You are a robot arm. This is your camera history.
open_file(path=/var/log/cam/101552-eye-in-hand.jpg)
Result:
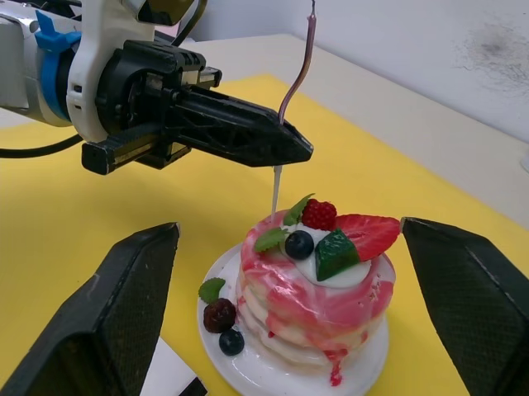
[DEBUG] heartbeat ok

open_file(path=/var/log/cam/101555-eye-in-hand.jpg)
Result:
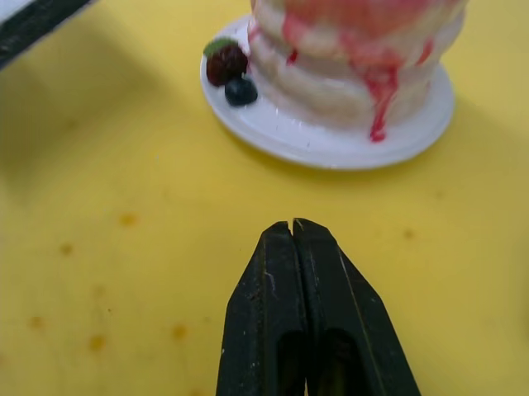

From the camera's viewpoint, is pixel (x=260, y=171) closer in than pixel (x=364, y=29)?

No.

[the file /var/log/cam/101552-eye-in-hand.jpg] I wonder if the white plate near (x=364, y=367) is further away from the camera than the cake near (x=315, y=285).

Yes.

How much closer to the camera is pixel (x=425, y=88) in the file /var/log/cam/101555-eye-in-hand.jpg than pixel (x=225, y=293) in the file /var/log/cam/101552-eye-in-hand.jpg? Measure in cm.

7 centimetres.

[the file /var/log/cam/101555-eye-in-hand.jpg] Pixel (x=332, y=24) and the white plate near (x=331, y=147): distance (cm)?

4 centimetres.

